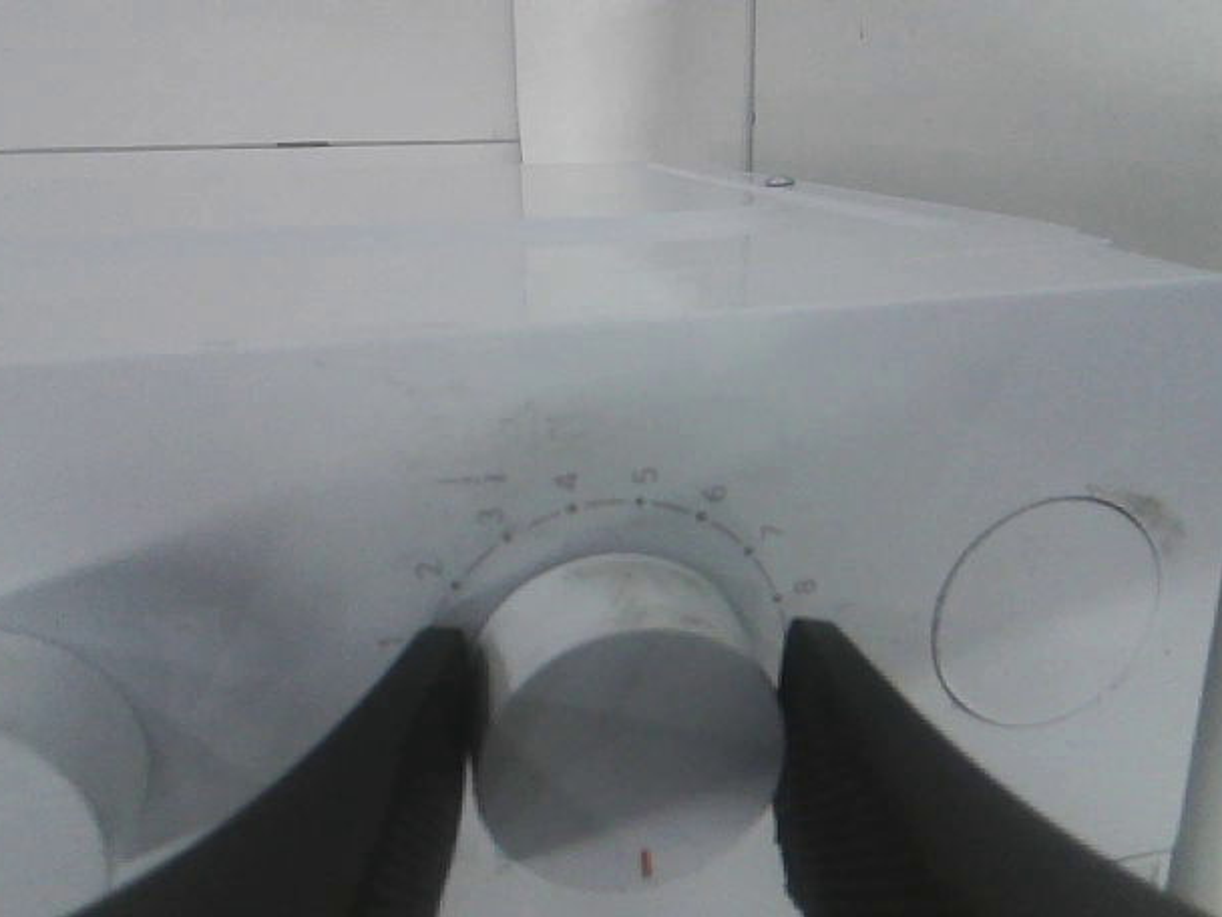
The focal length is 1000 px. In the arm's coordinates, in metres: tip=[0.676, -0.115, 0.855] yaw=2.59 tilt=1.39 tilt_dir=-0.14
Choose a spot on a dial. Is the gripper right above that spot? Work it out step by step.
Dial: pixel (628, 737)
Spot straight below the gripper: (616, 704)
Offset right in the image: about 0.008 m
Offset up in the image: about 0.006 m, ignoring height (the point only appears below the landing spot because of the viewpoint)
Image right, in the arm's axes = (cos(yaw), sin(yaw)) = (cos(2.59), sin(2.59)) = (-0.852, 0.524)
Image up, in the arm's axes = (-sin(yaw), cos(yaw)) = (-0.524, -0.852)
Move = offset right * image right + offset up * image up = 0.008 * (-0.852, 0.524) + 0.006 * (-0.524, -0.852) = (-0.010, -0.001) m
Goal = tip + move = (0.676, -0.115) + (-0.010, -0.001) = (0.666, -0.116) m
Distance to move = sqrt((-0.010)^2 + (-0.001)^2) = 0.010 m
Lined up (within 0.02 m)? 0.010 < 0.02, so yes
